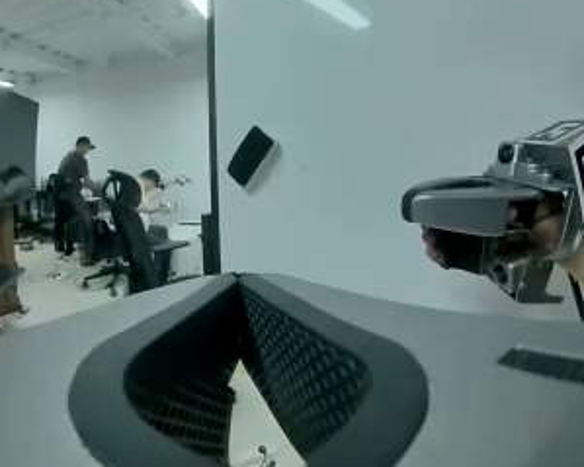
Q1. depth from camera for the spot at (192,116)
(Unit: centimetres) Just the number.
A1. 344.0

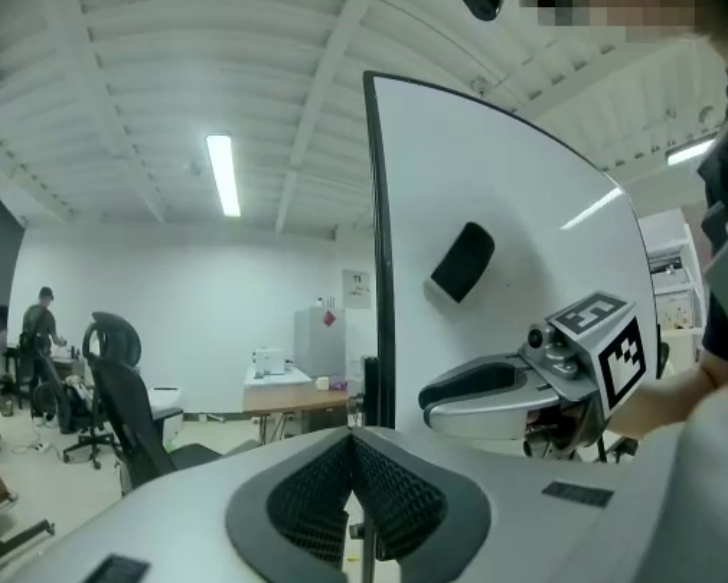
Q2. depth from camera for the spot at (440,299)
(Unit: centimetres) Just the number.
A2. 28.9

